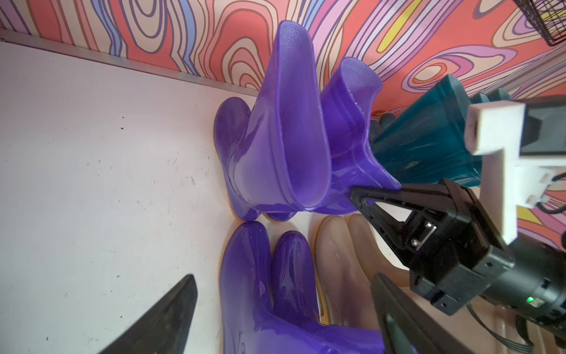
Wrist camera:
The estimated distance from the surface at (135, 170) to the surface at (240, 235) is 204 mm.
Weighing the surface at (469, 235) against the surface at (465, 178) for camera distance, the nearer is the surface at (469, 235).
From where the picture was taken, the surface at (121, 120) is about 348 mm away.
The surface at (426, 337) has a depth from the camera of 61 mm.
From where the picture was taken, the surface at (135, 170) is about 332 mm away.
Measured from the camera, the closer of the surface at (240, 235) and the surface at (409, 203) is the surface at (409, 203).
